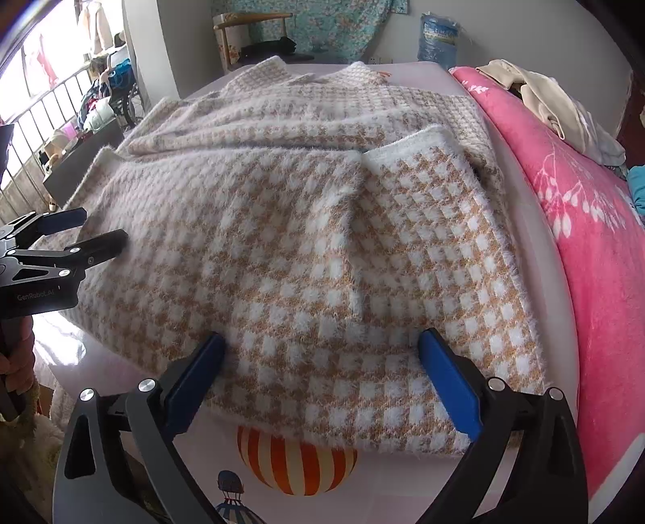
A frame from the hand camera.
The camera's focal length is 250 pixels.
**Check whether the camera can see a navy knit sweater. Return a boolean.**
false

**Estimate how far from the lens the sweater seen at x=281, y=241 is.**
127 millimetres

**What's the 3D distance the spot at x=121, y=219 to the scale seen at x=404, y=372?**
I don't see a scale.

